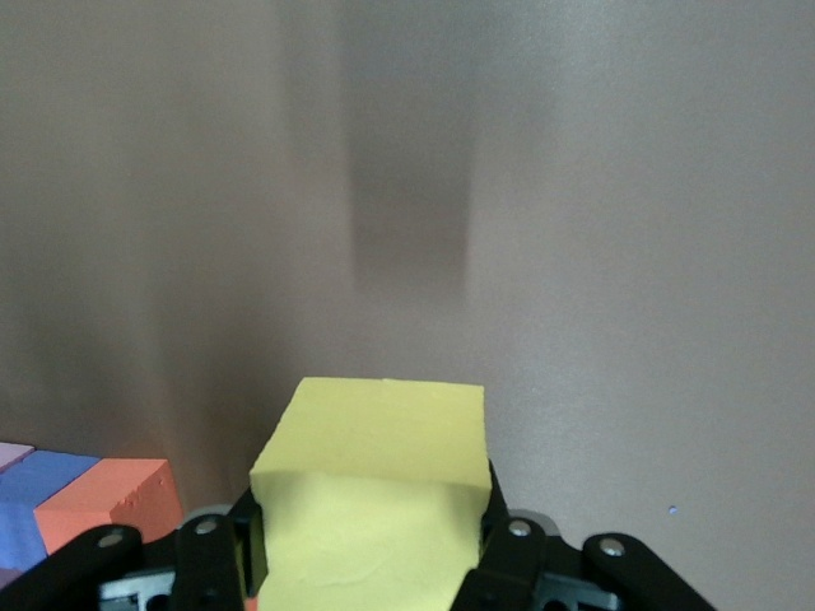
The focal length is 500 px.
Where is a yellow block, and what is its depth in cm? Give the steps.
Location: (369, 476)
Edges: (255, 494), (488, 494)
Apparent size = 488 − 255 = 233 px
Real size ≈ 6.0 cm
Distance from the camera = focal length × real size / apparent size = 500 × 6.0 / 233 = 12.9 cm
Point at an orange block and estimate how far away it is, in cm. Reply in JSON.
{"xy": [122, 490], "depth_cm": 33.6}
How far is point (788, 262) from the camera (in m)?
0.26
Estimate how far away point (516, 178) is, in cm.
27.1
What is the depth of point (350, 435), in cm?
14.0
